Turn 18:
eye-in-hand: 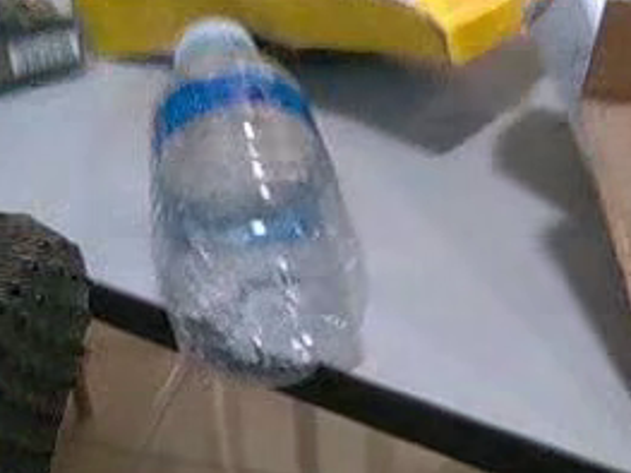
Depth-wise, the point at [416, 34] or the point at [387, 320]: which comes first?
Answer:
point at [387, 320]
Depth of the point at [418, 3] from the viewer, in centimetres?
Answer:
32.2
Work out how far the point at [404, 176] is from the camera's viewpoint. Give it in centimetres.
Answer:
33.6
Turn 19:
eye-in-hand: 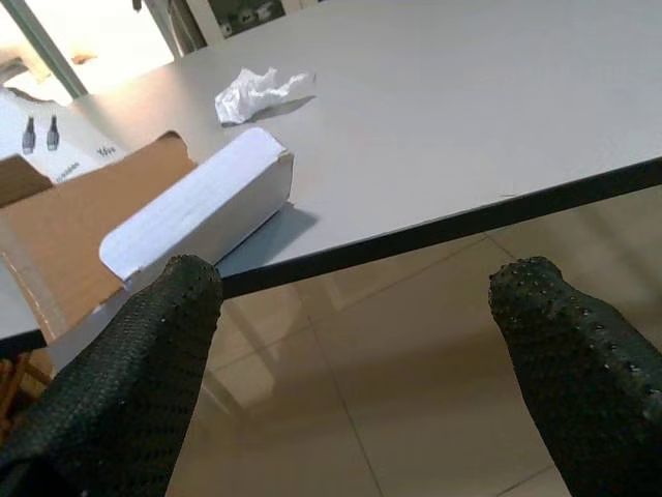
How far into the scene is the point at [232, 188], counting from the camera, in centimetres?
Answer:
18.5
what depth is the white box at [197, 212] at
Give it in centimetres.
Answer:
18.0
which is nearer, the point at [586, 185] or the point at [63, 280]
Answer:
point at [586, 185]
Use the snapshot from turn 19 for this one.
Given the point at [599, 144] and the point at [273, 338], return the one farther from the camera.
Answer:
point at [273, 338]
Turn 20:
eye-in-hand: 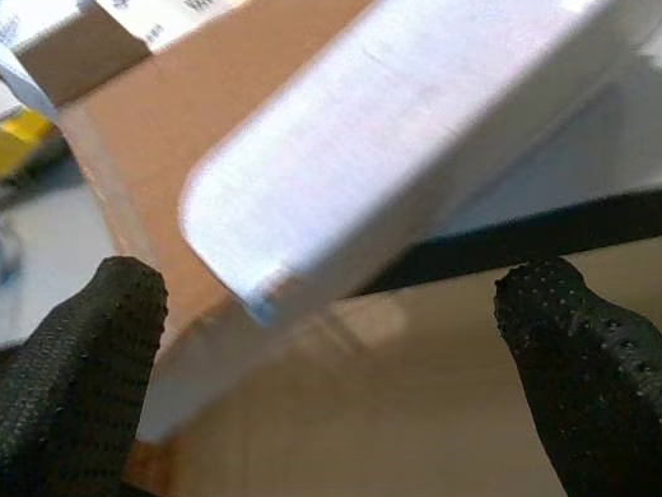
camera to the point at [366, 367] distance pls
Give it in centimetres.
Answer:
88.0
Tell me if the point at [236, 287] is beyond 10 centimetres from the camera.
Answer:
no
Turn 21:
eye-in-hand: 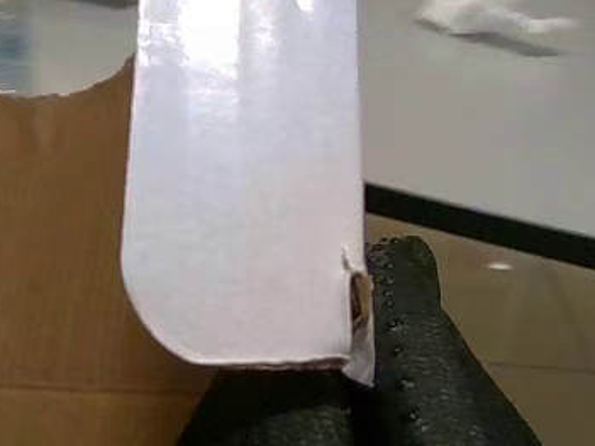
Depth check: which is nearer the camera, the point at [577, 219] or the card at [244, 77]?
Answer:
card at [244, 77]
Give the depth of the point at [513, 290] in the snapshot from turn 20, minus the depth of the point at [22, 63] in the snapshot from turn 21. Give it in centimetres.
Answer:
-24.6
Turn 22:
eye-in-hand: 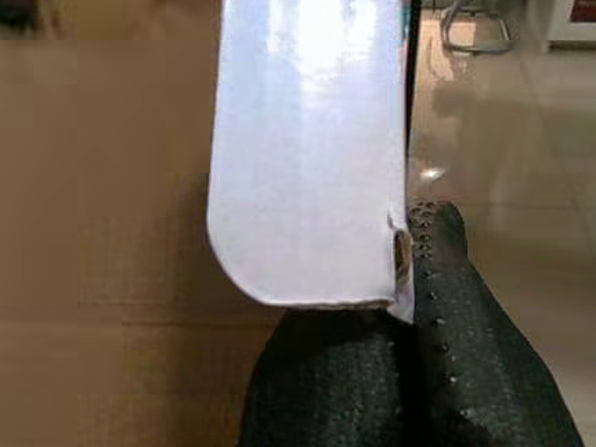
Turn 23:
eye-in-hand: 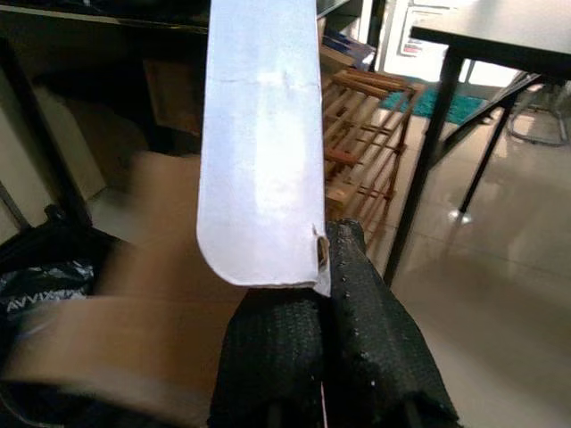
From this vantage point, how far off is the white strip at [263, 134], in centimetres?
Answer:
7.4
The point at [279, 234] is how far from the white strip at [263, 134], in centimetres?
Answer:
2.2
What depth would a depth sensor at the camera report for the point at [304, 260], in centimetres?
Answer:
6.3
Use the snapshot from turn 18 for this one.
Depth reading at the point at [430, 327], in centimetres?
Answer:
26.8
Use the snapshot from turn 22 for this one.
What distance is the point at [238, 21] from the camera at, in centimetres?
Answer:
6.8
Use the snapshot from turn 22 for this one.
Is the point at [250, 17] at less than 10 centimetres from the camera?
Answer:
yes
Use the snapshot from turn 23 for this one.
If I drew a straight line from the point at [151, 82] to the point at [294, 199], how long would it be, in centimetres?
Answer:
76.5
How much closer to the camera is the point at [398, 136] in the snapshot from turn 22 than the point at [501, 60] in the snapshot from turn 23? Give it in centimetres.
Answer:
35.3
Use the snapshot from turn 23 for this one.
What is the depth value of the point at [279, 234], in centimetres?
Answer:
6.5
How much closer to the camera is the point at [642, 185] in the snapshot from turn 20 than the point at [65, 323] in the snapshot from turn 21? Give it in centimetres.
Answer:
6.7
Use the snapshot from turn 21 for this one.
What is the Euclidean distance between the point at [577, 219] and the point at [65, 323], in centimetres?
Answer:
21.0
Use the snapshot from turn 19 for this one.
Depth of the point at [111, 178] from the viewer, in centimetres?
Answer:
29.7
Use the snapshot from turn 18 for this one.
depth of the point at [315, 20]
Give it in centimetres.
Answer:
35.2
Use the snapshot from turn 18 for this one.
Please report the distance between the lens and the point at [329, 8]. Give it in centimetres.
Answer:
34.5
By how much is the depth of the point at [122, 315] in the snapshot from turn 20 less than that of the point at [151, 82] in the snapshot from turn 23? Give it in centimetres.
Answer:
65.7
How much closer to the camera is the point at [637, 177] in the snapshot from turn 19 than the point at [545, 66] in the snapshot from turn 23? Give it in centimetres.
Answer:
21.6
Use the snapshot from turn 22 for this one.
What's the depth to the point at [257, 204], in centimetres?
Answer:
6.1
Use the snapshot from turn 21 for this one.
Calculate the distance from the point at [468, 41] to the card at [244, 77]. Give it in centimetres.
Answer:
38.9
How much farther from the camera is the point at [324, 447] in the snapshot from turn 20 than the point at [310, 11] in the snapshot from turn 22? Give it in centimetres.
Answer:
77.8
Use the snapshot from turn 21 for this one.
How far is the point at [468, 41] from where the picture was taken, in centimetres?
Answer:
43.7
